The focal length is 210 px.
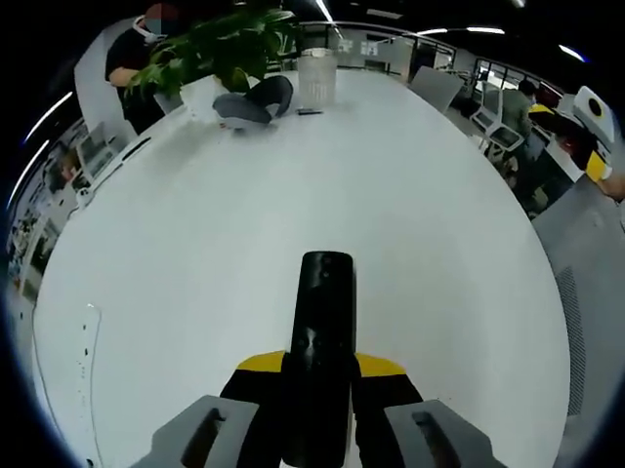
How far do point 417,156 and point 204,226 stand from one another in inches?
11.83

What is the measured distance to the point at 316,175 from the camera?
0.758ft

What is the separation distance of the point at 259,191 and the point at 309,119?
0.227 m

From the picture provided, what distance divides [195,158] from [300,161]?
194 mm

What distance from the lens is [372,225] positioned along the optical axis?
0.188 meters

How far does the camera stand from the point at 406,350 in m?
0.126

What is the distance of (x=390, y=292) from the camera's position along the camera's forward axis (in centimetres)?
15.1

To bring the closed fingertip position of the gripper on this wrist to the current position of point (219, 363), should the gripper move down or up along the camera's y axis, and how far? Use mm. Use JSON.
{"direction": "down", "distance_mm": 31}

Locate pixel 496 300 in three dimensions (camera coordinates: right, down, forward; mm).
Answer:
(164, 47, 140)

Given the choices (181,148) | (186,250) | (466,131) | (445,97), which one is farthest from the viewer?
(466,131)

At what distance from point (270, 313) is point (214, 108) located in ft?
1.145

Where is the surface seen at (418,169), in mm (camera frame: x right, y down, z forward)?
(130, -112, 245)

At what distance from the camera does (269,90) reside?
0.320 metres

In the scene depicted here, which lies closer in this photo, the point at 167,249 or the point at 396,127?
the point at 167,249

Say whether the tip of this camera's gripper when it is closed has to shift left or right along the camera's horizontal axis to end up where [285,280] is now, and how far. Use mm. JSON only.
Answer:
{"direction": "left", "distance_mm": 27}

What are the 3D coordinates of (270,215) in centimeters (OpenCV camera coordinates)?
(-5.1, -3.4, 19.6)

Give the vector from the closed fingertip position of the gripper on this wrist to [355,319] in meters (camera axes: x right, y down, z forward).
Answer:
(0.026, -0.002, 0.015)

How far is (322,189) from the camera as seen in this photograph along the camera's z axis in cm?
21.6

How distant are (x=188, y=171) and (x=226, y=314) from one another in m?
0.250

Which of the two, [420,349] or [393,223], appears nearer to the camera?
[420,349]

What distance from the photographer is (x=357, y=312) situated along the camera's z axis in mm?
143

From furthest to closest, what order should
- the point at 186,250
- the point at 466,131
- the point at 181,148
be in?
the point at 466,131, the point at 181,148, the point at 186,250

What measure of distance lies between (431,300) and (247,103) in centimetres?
35.9

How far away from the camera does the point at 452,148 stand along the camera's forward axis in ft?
0.971

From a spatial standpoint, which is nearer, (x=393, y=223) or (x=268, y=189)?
(x=393, y=223)

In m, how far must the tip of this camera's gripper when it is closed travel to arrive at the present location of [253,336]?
0.049

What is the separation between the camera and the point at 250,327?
0.449ft
